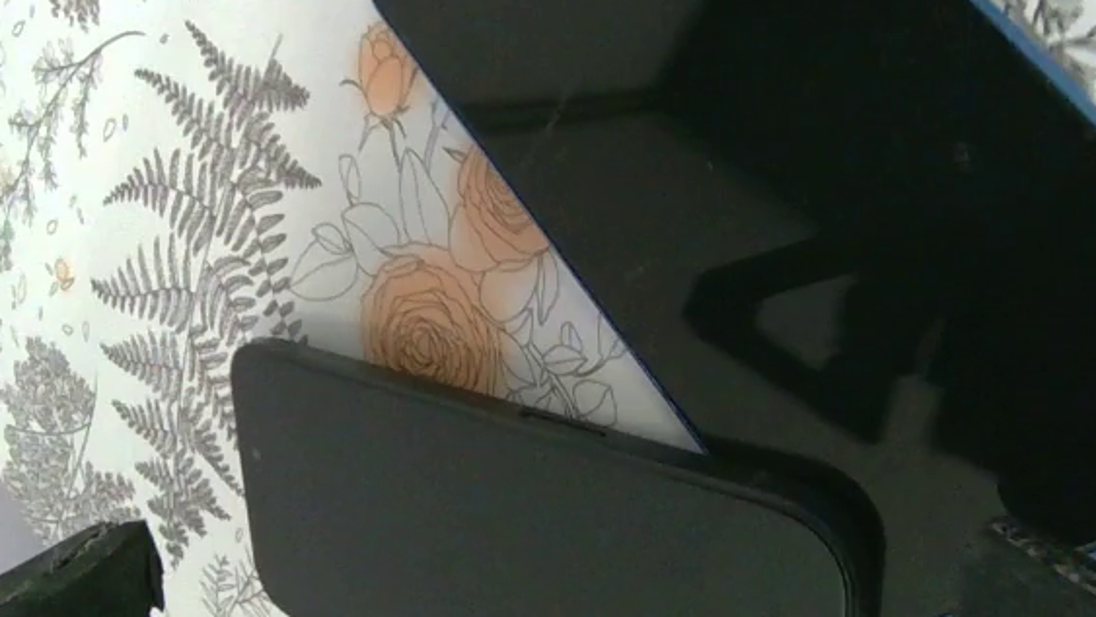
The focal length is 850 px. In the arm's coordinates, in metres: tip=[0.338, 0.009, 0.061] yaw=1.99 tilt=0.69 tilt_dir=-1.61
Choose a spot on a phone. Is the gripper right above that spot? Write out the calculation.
Phone: pixel (586, 579)
Spot straight below the gripper: (730, 448)
Gap right in the image ≈ -0.025 m
Gap up in the image ≈ -0.029 m
Image right, in the arm's axes = (cos(yaw), sin(yaw)) = (cos(1.99), sin(1.99)) = (-0.407, 0.913)
Image up, in the arm's axes = (-sin(yaw), cos(yaw)) = (-0.913, -0.407)
Move = gap right * image right + gap up * image up = -0.025 * (-0.407, 0.913) + (-0.029) * (-0.913, -0.407) = (0.037, -0.011) m
Goal = tip + move = (0.338, 0.009) + (0.037, -0.011) = (0.375, -0.002) m
Length of the move = sqrt(0.037^2 + (-0.011)^2) = 0.039 m
Lined up (within 0.02 m)? 0.039 >= 0.02, so no
